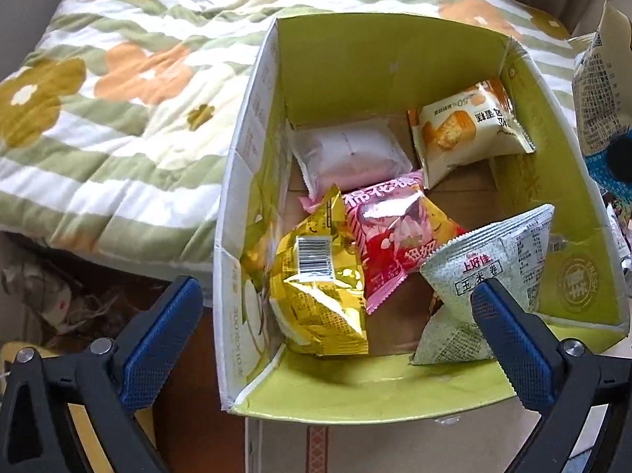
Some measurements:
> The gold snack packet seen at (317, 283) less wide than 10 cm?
Yes.
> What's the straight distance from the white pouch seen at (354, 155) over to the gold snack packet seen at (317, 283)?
14.0 cm.
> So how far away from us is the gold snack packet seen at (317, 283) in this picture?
20.6 cm.
